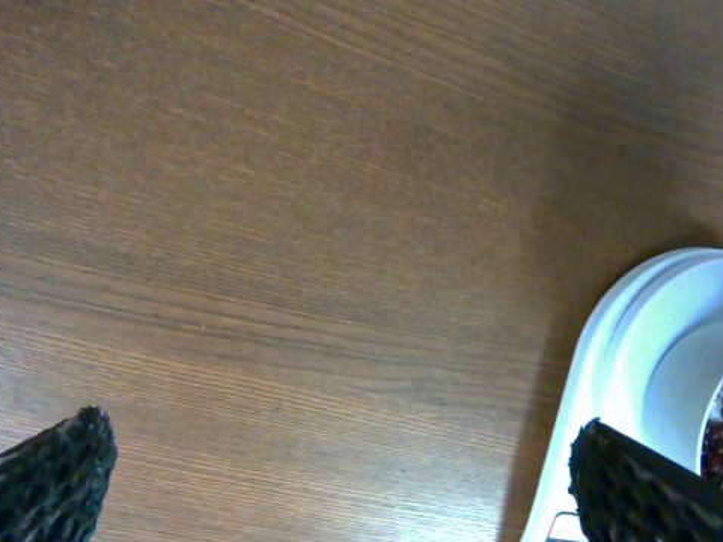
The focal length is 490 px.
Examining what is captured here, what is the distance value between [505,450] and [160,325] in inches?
8.05

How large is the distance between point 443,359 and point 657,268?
0.126 metres

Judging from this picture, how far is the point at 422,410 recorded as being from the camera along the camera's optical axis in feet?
0.897

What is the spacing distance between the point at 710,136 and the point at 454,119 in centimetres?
16.4

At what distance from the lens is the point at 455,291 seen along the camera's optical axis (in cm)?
27.2

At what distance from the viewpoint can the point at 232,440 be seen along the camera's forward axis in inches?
10.01

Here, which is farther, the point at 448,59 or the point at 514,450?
the point at 514,450

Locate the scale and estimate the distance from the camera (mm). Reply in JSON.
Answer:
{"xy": [609, 375], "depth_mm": 256}

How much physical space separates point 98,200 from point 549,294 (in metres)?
0.245

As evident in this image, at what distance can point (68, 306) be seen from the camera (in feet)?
0.767

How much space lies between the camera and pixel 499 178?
27.2 centimetres

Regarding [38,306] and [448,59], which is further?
[448,59]

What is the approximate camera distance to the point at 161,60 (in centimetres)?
23.4

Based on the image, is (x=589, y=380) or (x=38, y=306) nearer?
(x=38, y=306)

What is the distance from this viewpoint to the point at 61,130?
227mm

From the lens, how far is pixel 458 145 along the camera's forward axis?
26.6cm

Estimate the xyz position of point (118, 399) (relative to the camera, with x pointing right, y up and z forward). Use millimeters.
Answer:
(-122, -65, 241)

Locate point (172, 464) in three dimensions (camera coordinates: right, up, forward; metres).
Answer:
(-0.098, -0.100, 0.249)
